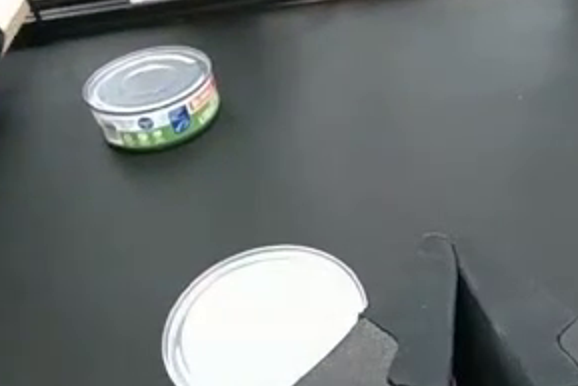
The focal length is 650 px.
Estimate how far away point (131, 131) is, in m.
0.42
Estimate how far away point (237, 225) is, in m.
0.37
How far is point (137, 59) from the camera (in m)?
0.46
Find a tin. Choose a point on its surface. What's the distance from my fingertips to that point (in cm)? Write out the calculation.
Where the fingertips would meet: pixel (447, 275), depth ≈ 11.0 cm
Tin: pixel (153, 99), depth ≈ 42.2 cm
Ahead = object depth − fingertip depth = 42.2 − 11.0 = 31.2 cm
Right of the fingertips ≈ -16.3 cm
Down from the fingertips ≈ -6.0 cm
Distance = √(ahead² + right² + down²) = √(31.2² + (-16.3)² + (-6.0)²) = 35.7 cm
